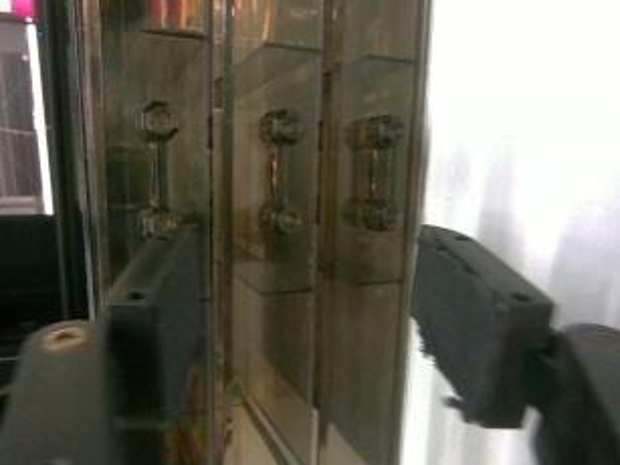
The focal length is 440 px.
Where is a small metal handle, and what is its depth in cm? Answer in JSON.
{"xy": [372, 134], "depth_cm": 13.4}
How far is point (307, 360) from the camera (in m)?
0.141
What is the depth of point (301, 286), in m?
0.136
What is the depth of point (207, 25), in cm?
11.4
